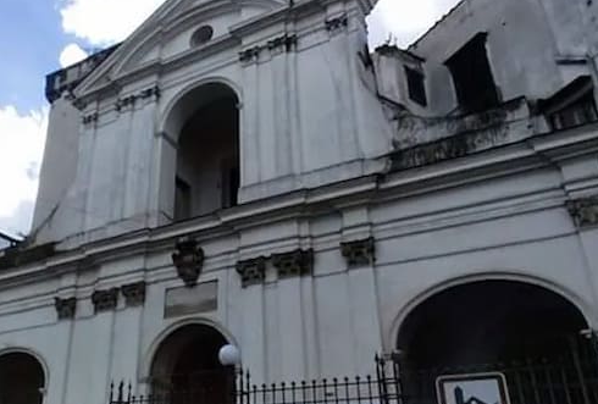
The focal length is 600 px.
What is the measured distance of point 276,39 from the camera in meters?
14.4

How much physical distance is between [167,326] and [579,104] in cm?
838

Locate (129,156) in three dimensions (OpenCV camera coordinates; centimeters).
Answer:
(-432, -116, 1494)

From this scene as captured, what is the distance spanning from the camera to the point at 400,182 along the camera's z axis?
1139 centimetres

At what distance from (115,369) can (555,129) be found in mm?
9163

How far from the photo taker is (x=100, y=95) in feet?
54.3

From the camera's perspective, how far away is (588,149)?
10412mm

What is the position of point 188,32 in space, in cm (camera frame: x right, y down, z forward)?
(-303, -460, 1624)

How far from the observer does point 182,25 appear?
16.3 m

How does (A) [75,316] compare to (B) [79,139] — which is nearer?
(A) [75,316]

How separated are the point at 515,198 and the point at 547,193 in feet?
1.46

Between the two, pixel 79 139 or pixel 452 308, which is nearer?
pixel 452 308

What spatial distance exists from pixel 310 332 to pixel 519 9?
8.30 metres

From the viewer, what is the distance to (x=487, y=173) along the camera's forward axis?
36.2ft

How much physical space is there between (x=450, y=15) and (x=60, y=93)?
12368 millimetres

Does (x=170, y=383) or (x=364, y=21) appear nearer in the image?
(x=170, y=383)

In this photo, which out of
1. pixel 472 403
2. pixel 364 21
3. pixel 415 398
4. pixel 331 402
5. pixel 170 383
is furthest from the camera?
pixel 364 21

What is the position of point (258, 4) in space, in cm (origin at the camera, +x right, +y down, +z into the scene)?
(-110, -495, 1542)

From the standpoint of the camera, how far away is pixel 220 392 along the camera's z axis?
26.0 feet

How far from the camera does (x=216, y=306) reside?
11989 millimetres

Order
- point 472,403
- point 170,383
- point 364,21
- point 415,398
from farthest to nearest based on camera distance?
point 364,21
point 170,383
point 415,398
point 472,403

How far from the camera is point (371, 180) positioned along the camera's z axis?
37.6 ft

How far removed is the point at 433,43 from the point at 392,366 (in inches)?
357
